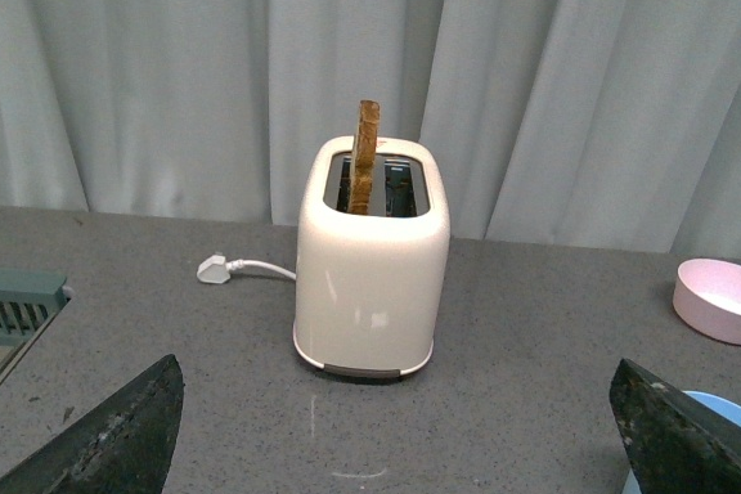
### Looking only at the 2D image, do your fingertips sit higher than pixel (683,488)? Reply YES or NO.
YES.

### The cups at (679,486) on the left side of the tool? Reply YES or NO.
NO.

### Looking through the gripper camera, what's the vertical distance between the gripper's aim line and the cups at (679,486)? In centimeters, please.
0.2 down

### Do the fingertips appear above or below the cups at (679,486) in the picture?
Above.

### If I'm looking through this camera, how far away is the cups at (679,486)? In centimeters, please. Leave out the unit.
8.1

